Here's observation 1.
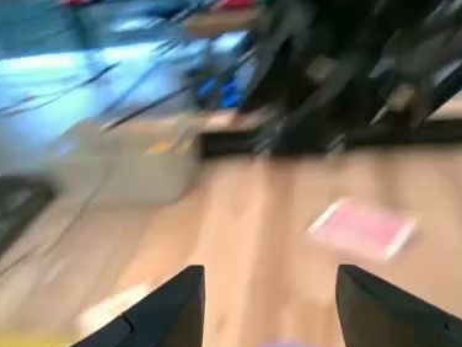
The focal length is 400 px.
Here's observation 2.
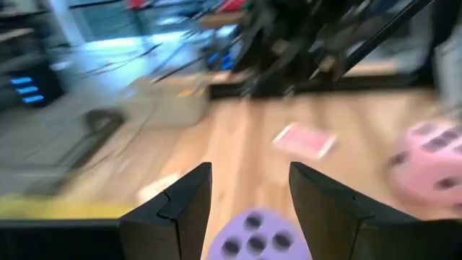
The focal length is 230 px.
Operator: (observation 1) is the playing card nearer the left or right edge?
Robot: right
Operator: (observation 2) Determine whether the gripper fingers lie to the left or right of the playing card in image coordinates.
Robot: left
